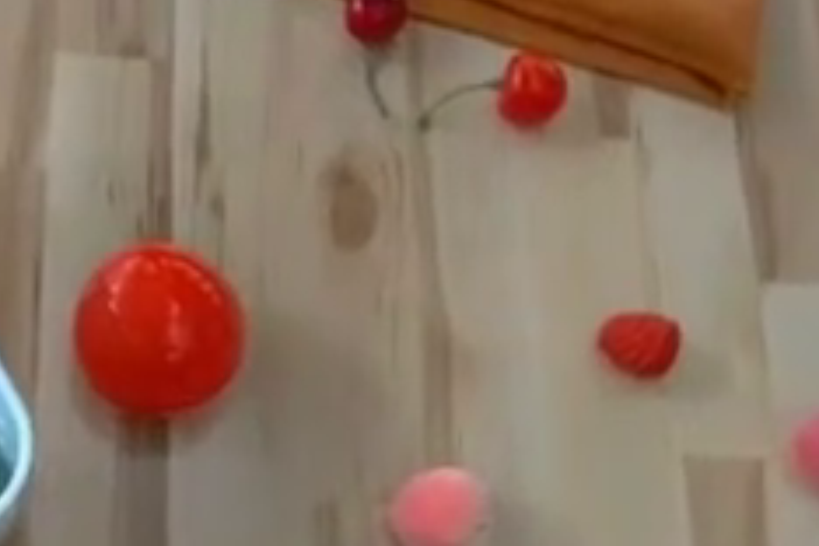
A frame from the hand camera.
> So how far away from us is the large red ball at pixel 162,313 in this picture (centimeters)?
35.1
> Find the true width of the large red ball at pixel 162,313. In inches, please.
2.0
